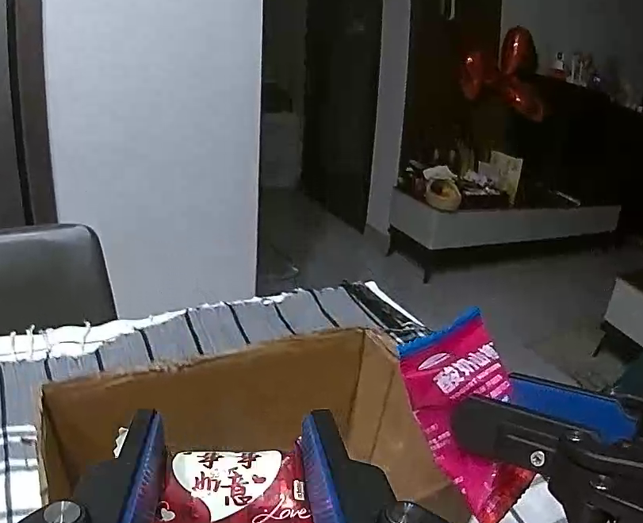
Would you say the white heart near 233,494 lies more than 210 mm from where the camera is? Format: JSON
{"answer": false}
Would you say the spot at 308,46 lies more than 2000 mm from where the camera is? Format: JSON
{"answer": true}
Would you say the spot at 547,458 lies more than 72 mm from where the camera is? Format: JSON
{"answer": true}
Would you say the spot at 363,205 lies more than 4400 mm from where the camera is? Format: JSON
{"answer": false}
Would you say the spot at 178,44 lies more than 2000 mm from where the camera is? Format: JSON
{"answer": false}
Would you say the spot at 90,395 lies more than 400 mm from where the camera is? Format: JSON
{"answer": false}
